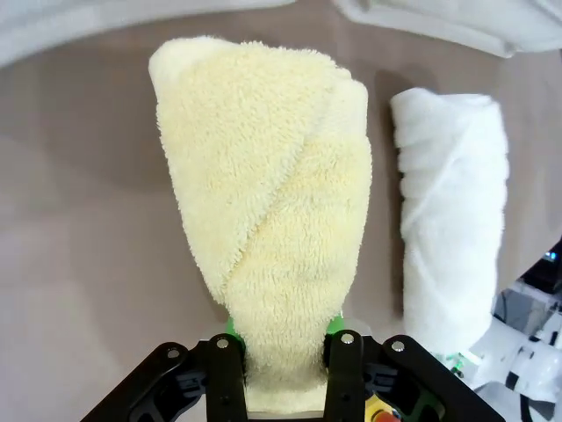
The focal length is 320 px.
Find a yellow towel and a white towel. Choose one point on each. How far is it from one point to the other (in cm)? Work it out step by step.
Yellow towel: pixel (262, 123), depth ≈ 8.8 cm
White towel: pixel (450, 136), depth ≈ 17.7 cm
Difference in the image plane ≈ 11.5 cm
Depth difference = 17.7 - 8.8 = 8.9 cm
Distance = sqrt(difference in the image plane^2 + depth difference^2) = sqrt(11.5^2 + 8.9^2) = 14.5 cm
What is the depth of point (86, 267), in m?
0.166
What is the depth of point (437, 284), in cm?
21.4
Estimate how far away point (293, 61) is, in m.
0.088
